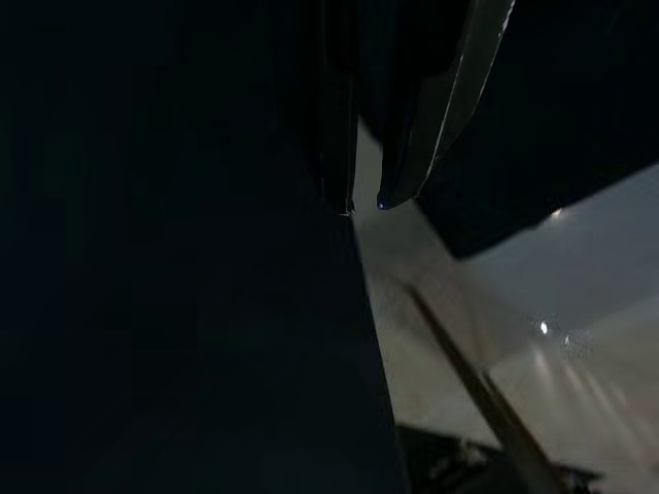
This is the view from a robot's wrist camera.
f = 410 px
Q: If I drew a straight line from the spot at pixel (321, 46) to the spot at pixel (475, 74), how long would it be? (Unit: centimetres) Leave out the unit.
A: 2.6
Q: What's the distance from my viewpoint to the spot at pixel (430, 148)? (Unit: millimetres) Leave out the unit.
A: 78
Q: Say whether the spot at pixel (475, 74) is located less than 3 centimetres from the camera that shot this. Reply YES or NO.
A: NO
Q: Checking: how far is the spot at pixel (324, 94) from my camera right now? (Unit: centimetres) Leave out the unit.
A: 6.9
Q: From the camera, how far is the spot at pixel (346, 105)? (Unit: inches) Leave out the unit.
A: 2.8
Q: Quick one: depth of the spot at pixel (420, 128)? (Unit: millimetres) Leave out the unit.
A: 75
